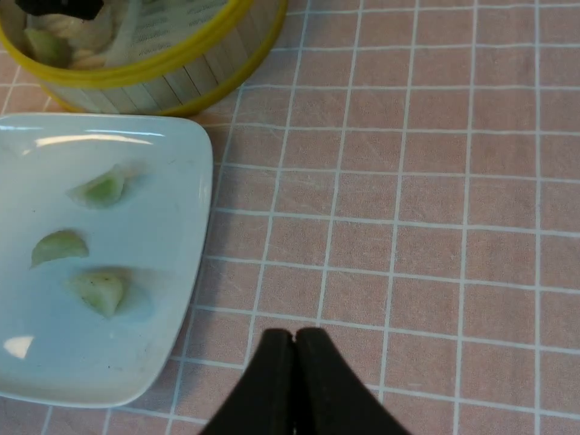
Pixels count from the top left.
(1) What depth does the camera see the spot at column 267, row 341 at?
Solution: 10.8 cm.
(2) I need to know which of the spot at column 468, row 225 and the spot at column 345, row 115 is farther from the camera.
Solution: The spot at column 345, row 115.
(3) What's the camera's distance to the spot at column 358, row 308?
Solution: 37.7 cm.
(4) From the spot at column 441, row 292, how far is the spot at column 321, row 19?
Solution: 26.4 cm.
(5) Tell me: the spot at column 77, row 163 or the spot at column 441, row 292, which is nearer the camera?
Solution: The spot at column 441, row 292.
